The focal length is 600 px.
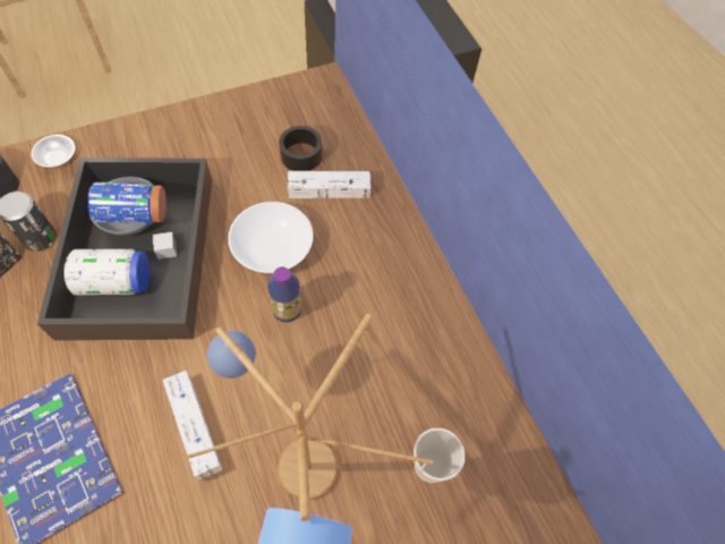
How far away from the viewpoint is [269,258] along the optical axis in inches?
48.43

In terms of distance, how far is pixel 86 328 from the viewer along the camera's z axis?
3.548 ft

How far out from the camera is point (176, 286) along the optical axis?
119.1 centimetres

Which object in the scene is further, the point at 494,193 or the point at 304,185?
the point at 304,185

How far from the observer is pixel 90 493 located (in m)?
0.99

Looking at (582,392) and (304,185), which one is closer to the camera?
(582,392)

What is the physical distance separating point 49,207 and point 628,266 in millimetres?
2026

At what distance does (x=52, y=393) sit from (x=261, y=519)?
0.44m

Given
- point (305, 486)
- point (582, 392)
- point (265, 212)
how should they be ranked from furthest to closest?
point (265, 212) > point (582, 392) > point (305, 486)

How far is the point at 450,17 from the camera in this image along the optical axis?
209.9 centimetres

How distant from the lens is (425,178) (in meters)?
1.22

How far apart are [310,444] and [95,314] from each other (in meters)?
0.49

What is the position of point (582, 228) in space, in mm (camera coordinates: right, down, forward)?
(896, -177, 2428)

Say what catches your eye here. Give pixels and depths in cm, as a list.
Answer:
- box [192, 424]: 102.4 cm
- bowl [270, 237]: 125.6 cm
- jar [107, 272]: 110.8 cm

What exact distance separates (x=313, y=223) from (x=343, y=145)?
0.753 ft

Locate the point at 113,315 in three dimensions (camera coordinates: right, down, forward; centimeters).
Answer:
(-48.1, 8.4, 115.4)

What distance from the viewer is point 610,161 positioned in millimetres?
2608

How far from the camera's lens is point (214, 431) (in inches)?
41.66
